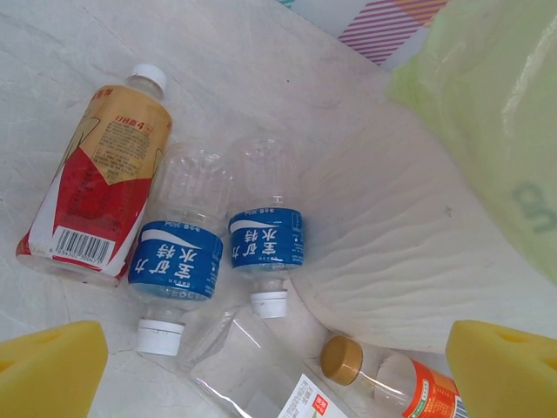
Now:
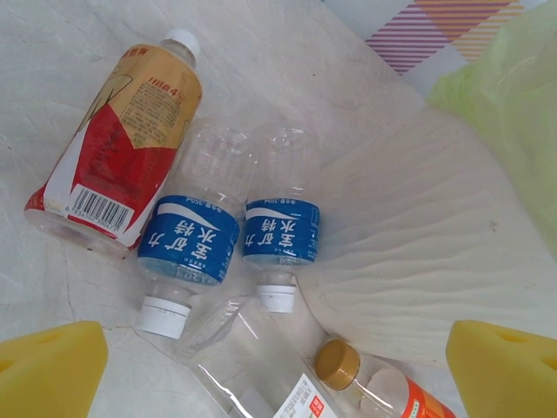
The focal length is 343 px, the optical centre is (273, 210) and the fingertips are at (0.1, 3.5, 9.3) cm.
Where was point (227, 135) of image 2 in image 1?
[199, 157]
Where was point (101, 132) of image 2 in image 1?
[75, 174]
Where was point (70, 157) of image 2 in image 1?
[49, 202]
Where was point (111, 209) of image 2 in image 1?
[93, 244]
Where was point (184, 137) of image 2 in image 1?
[158, 165]
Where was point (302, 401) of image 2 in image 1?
[304, 400]
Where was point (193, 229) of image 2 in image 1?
[174, 251]
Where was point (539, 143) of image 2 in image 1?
[474, 126]
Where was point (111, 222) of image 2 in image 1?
[94, 256]
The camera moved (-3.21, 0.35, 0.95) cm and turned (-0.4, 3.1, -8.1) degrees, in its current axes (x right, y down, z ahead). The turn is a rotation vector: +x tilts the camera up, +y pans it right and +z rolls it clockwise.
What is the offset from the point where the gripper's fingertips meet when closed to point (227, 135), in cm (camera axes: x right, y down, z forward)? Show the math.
Match in image 1: (199, 157)
Lens distortion: small
Without the rotation = (199, 157) rotated by (0.4, -3.1, 8.1) degrees = (188, 143)
Disparity in x = 188 - 227 = -39 px
Pixels from centre = 188 - 273 = -85 px
Depth = (focal length * move right - pixels from centre * move ahead) / disparity = (343 * (-3.21) - (-85) * 0.95) / (-39) = (-1101.03 - (-80.75)) / (-39) = -1020.28 / (-39) = 26.2 cm
Right of the camera = (x - centre x) * depth / focal length = (227 - 273) * 26.2 / 343 = -3.5 cm
Down from the camera = (y - centre y) * depth / focal length = (135 - 210) * 26.2 / 343 = -5.7 cm
From the fingertips = (right, down, depth) - fingertips = (-3.5, -5.7, 26.2) - (0.1, 3.5, 9.3) = (-3.6, -9.2, 16.9) cm
Between the fingers? no
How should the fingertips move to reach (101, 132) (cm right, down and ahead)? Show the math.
Match in image 1: (75, 174)
Lens distortion: small
Without the rotation = (75, 174) rotated by (0.4, -3.1, 8.1) degrees = (57, 141)
Disparity in x = 57 - 101 = -44 px
Pixels from centre = 57 - 273 = -216 px
Depth = (focal length * move right - pixels from centre * move ahead) / disparity = (343 * (-3.21) - (-216) * 0.95) / (-44) = (-1101.03 - (-205.2)) / (-44) = -895.83 / (-44) = 20.4 cm
Right of the camera = (x - centre x) * depth / focal length = (101 - 273) * 20.4 / 343 = -10.2 cm
Down from the camera = (y - centre y) * depth / focal length = (132 - 210) * 20.4 / 343 = -4.6 cm
From the fingertips = (right, down, depth) - fingertips = (-10.2, -4.6, 20.4) - (0.1, 3.5, 9.3) = (-10.3, -8.1, 11.1) cm
Between the fingers? no
